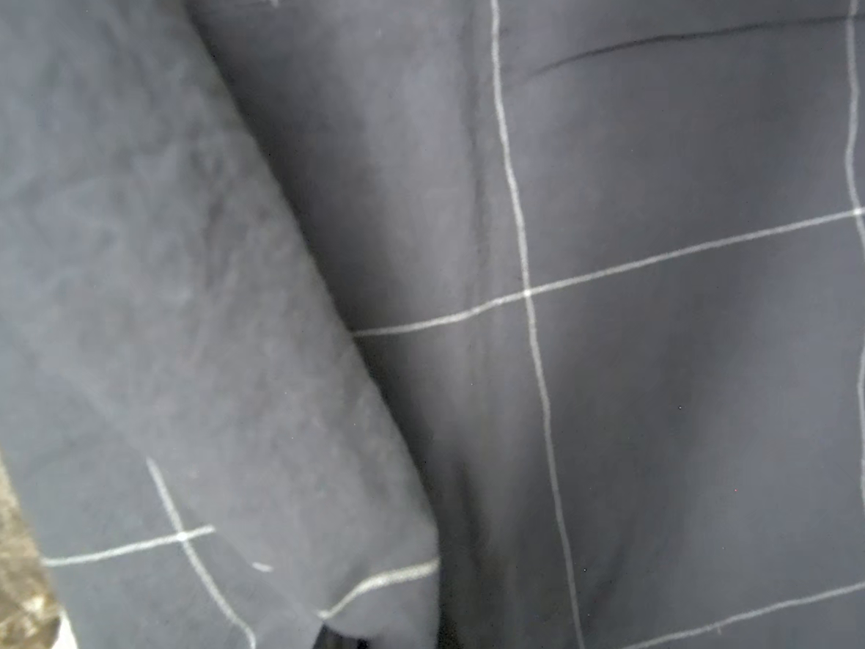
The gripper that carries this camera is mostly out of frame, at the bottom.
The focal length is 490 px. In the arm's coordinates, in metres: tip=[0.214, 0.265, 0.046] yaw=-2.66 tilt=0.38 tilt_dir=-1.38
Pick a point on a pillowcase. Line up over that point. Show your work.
Pillowcase: pixel (674, 356)
Where the gripper would land: (383, 630)
Error right in the image ≈ 0.071 m
Error up in the image ≈ 0.047 m
Image right, in the arm's axes = (cos(yaw), sin(yaw)) = (cos(-2.66), sin(-2.66)) = (-0.886, -0.463)
Image up, in the arm's axes = (-sin(yaw), cos(yaw)) = (0.463, -0.886)
Move = error right × image right + error up × image up = 0.071 × (-0.886, -0.463) + 0.047 × (0.463, -0.886) = (-0.041, -0.075) m
New position = tip + move = (0.214, 0.265) + (-0.041, -0.075) = (0.173, 0.190) m
Length of the move = √((-0.041)² + (-0.075)²) = 0.085 m
Lined up before moving (within 0.02 m)? 0.085 ≥ 0.02, so no
